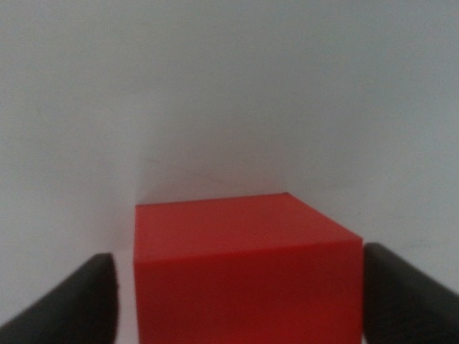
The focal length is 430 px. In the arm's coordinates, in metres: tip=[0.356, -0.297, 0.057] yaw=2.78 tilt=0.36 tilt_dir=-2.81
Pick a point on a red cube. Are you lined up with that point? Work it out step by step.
Red cube: pixel (247, 268)
Spot straight below the gripper: (242, 284)
Gap right in the picture: about -0.005 m
Gap up in the picture: about 0.012 m
Picture right, in the arm's axes = (cos(yaw), sin(yaw)) = (cos(2.78), sin(2.78)) = (-0.935, 0.354)
Picture up, in the arm's axes = (-sin(yaw), cos(yaw)) = (-0.354, -0.935)
Move = gap right * picture right + gap up * picture up = -0.005 * (-0.935, 0.354) + 0.012 * (-0.354, -0.935) = (0.000, -0.013) m
Target = tip + move = (0.356, -0.297) + (0.000, -0.013) = (0.356, -0.310) m
Distance to move = sqrt(0.000^2 + (-0.013)^2) = 0.013 m
Lined up (within 0.02 m)? 0.013 < 0.02, so yes
